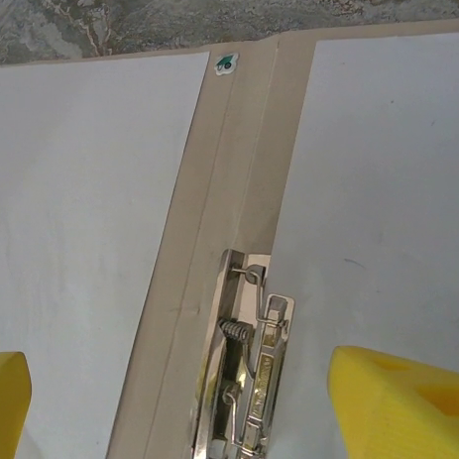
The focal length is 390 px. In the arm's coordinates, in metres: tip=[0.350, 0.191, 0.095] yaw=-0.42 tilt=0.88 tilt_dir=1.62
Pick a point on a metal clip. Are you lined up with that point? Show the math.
Metal clip: pixel (245, 380)
Going straight down, the gripper lands at: (269, 358)
Offset right in the image ≈ -0.012 m
Offset up in the image ≈ -0.008 m
Image right, in the arm's axes = (cos(yaw), sin(yaw)) = (cos(-0.42), sin(-0.42)) = (0.913, -0.408)
Image up, in the arm's axes = (-sin(yaw), cos(yaw)) = (0.408, 0.913)
Move = offset right × image right + offset up × image up = -0.012 × (0.913, -0.408) + (-0.008) × (0.408, 0.913) = (-0.014, -0.002) m
New position = tip + move = (0.350, 0.191) + (-0.014, -0.002) = (0.336, 0.189) m
Length of the move = √((-0.014)² + (-0.002)²) = 0.014 m
Lined up (within 0.02 m)? 0.014 < 0.02, so yes
